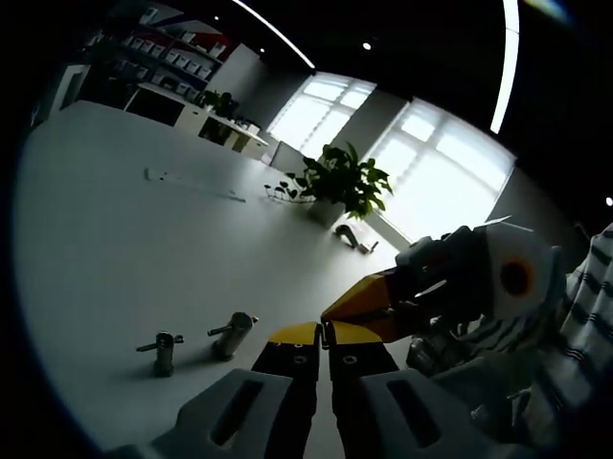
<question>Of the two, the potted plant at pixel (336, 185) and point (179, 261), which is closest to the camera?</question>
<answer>Point (179, 261).</answer>
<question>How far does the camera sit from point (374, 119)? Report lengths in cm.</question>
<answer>Around 255.4 centimetres.</answer>
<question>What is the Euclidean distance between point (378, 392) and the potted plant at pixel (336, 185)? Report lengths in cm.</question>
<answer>Around 79.9 centimetres.</answer>
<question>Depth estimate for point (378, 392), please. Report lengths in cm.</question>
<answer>Around 4.7 centimetres.</answer>
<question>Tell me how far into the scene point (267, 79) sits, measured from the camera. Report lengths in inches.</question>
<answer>Around 166.0 inches.</answer>
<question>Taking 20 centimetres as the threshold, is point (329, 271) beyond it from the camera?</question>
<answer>Yes.</answer>
